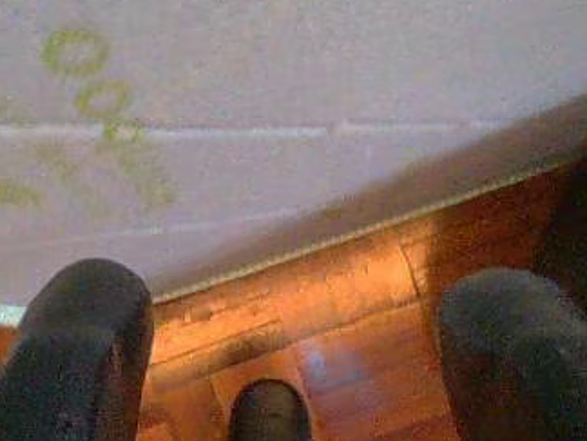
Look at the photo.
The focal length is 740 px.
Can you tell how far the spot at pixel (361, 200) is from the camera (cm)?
around 49.0 cm
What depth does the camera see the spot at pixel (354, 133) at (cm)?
around 32.2 cm
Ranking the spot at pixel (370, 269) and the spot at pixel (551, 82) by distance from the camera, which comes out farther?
the spot at pixel (370, 269)
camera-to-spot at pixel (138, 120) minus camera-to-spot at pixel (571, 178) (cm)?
around -44.8 cm
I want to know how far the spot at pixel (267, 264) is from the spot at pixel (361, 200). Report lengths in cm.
around 17.3 cm
